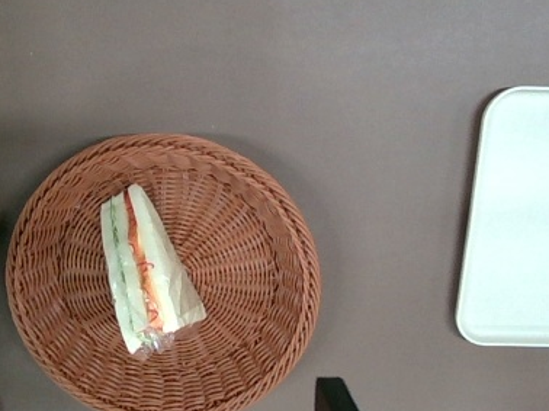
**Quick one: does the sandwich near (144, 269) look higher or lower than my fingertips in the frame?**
Higher

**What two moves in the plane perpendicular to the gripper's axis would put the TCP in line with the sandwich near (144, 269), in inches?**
2.1 inches left, 2.3 inches down

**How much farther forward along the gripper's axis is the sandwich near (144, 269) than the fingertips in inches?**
Roughly 12.1 inches

